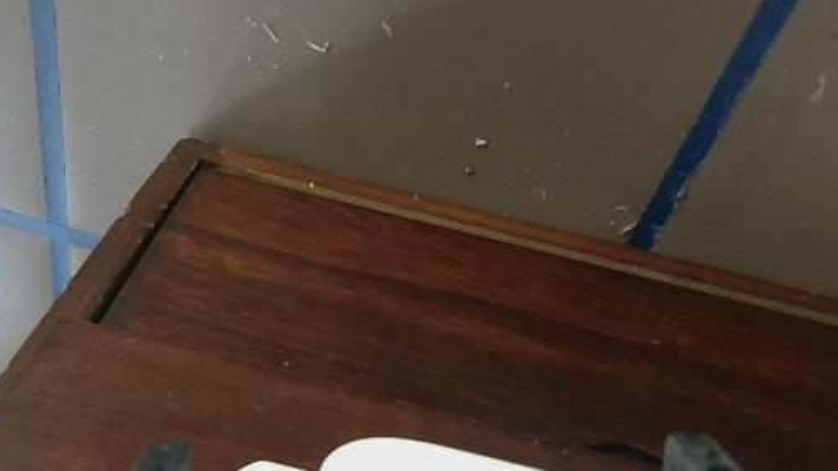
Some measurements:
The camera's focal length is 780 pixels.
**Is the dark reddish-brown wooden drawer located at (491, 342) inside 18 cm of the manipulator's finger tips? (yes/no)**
Yes.

